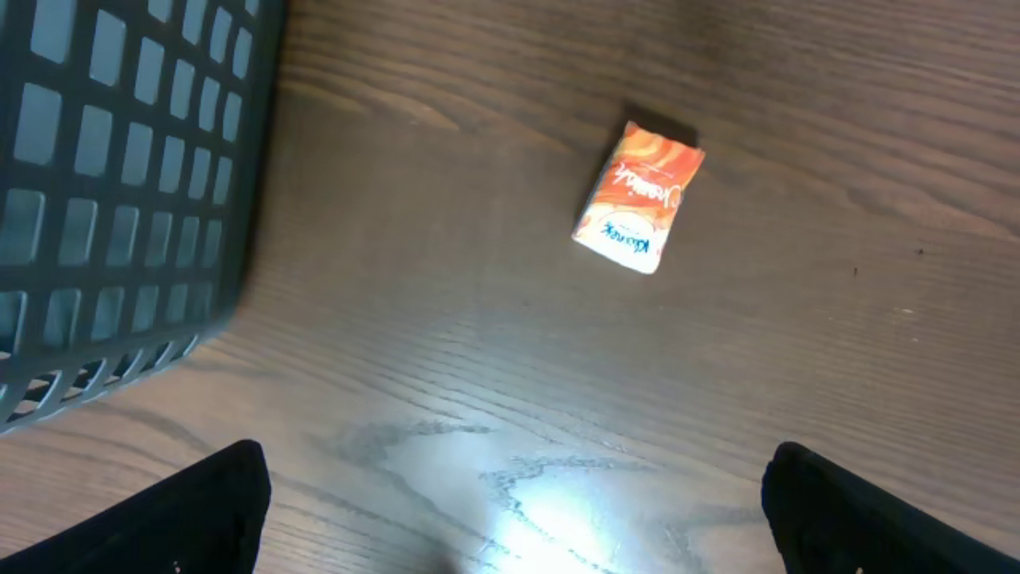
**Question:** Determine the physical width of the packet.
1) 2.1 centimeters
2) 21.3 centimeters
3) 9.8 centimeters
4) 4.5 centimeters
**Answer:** 4

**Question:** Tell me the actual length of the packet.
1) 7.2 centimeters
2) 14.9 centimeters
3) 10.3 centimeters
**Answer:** 1

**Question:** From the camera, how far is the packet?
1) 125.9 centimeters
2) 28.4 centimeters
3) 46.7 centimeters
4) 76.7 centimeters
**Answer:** 2

